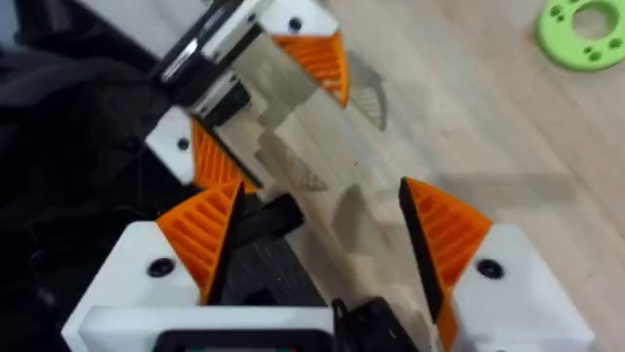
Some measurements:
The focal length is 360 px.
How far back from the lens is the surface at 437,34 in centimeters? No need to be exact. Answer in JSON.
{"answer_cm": 40}
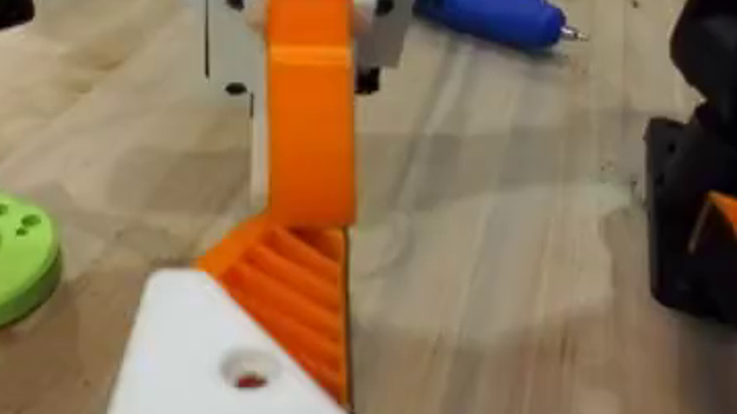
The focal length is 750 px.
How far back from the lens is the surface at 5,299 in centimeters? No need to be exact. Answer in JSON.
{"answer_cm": 34}
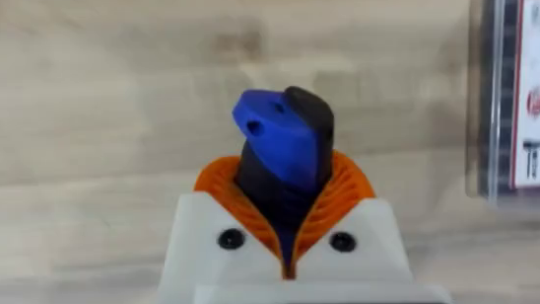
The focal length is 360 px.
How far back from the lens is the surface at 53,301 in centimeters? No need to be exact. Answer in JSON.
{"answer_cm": 37}
